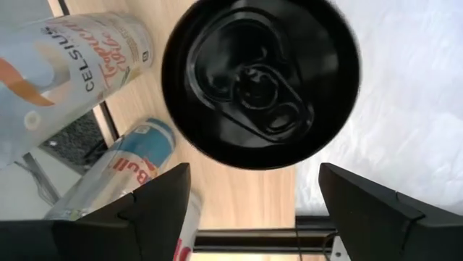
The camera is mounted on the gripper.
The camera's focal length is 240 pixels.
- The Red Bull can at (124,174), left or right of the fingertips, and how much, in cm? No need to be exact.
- That's 9 centimeters to the left.
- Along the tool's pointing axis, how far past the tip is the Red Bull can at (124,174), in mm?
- I'd say 60 millimeters.
